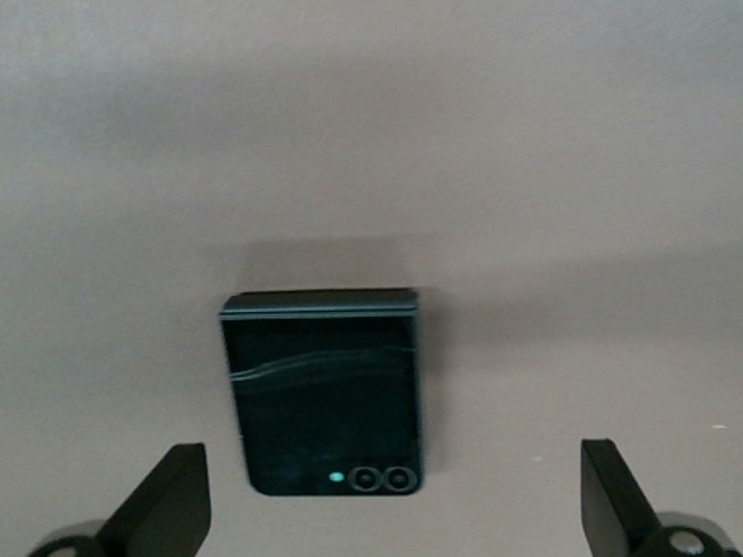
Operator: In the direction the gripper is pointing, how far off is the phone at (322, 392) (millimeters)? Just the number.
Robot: 68
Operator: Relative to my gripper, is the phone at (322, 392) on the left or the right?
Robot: left
